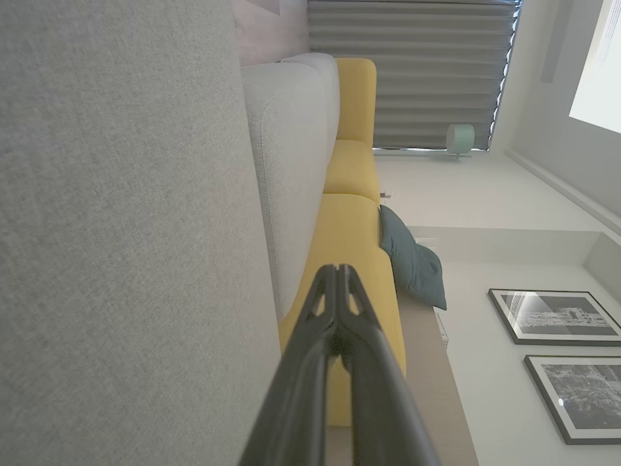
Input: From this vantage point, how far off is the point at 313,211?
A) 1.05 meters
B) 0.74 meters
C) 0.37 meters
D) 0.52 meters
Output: A
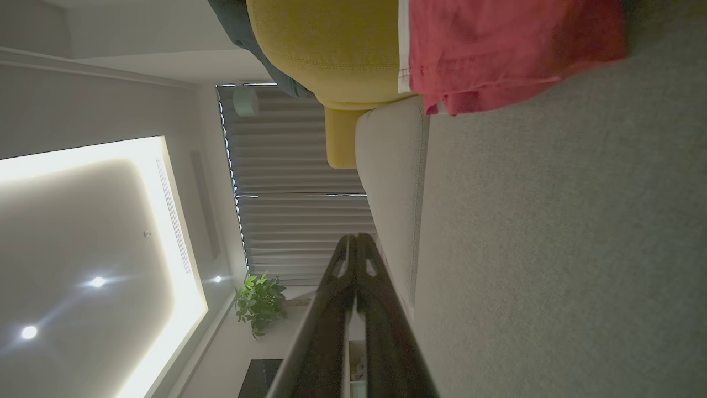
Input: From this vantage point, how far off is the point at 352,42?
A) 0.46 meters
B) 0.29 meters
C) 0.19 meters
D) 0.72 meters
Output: A
